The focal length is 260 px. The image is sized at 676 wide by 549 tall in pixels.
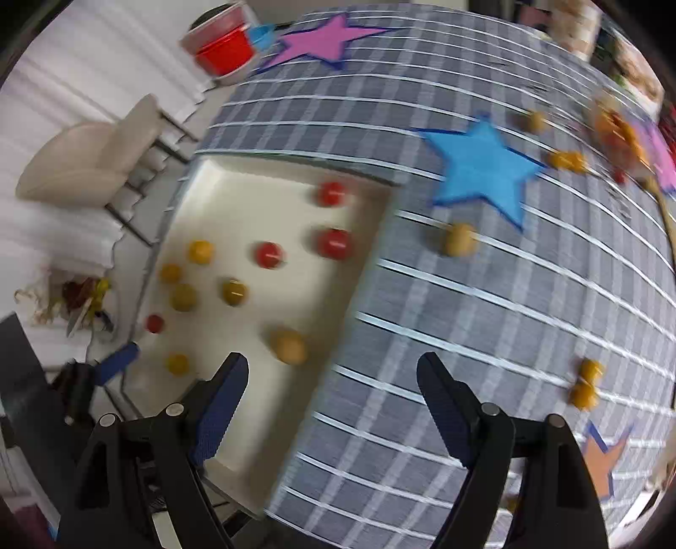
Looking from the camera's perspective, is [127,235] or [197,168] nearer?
[197,168]

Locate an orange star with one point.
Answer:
(601,460)

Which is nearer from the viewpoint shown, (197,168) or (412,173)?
(412,173)

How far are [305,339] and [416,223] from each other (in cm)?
12.3

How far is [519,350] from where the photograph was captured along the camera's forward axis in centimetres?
15.3

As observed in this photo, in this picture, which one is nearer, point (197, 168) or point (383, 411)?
point (383, 411)

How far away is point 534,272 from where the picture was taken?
0.157 metres

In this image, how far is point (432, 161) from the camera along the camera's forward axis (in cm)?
19.3

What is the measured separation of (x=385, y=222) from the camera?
0.169 meters

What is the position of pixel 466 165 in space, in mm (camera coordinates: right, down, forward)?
(116, -106, 184)

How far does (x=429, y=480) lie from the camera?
6.03 inches

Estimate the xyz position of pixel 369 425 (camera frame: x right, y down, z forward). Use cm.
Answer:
(2.8, 10.3, 17.5)

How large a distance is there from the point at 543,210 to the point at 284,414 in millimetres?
277

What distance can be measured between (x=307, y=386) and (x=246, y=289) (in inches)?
3.69

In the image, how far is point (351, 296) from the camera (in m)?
0.189

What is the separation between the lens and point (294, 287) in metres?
0.204

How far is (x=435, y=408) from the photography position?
84 mm

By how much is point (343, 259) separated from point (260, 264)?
0.214ft
